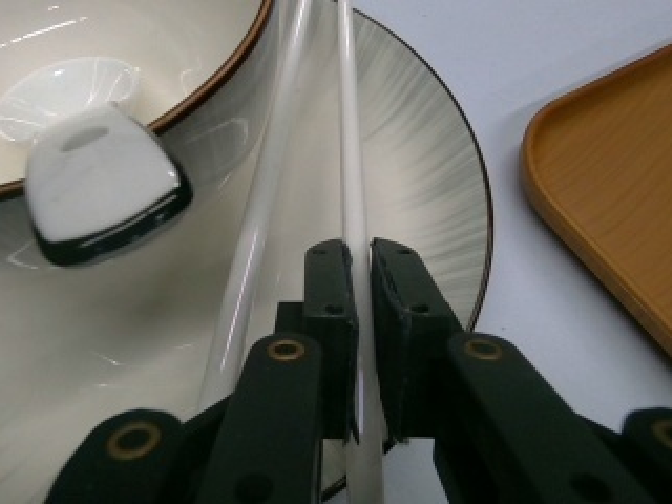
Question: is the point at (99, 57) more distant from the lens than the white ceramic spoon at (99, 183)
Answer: yes

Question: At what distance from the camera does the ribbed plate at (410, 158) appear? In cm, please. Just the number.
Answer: 14.5

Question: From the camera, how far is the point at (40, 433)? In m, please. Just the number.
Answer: 0.108

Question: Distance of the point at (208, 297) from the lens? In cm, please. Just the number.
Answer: 13.1

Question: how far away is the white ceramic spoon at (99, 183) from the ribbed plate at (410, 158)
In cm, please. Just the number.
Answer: 11.0

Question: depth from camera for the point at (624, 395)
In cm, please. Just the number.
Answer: 13.2

